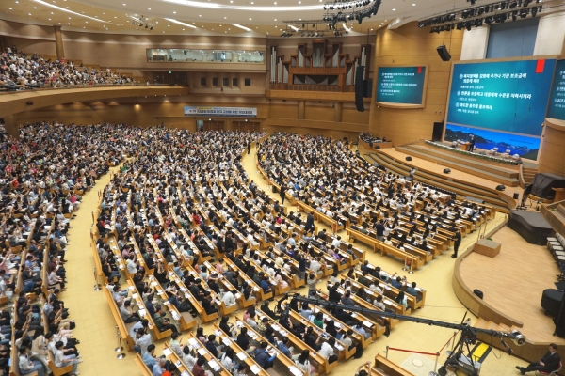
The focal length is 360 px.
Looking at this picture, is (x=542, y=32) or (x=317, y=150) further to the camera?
(x=317, y=150)

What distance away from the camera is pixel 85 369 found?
6090 millimetres

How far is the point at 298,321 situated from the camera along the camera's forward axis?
7.05m

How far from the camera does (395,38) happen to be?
22.4 meters

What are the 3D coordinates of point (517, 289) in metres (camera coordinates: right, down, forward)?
(5.16, 2.25, 7.95)

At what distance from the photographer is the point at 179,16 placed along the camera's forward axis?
2206 cm

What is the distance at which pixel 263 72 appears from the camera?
29.8 meters

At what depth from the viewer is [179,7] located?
1989 cm

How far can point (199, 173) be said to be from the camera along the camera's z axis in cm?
1750

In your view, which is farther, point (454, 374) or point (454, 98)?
point (454, 98)

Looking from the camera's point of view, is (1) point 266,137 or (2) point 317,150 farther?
(1) point 266,137

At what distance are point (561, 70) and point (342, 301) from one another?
38.6 feet

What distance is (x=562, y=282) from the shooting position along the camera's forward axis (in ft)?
25.3

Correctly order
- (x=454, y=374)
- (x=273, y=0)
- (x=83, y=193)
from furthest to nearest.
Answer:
(x=273, y=0)
(x=83, y=193)
(x=454, y=374)

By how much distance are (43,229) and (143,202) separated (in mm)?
3423

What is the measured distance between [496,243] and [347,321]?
17.5 ft

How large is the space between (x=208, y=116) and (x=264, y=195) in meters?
19.1

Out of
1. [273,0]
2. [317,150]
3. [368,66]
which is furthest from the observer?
[368,66]

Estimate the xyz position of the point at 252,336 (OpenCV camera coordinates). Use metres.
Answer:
(-0.53, 2.63, 6.40)

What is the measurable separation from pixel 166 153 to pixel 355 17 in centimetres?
1210

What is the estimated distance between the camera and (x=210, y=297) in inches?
296

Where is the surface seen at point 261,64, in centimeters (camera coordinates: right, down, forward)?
(-172, -1004, 2931)

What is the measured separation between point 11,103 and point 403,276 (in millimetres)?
15216
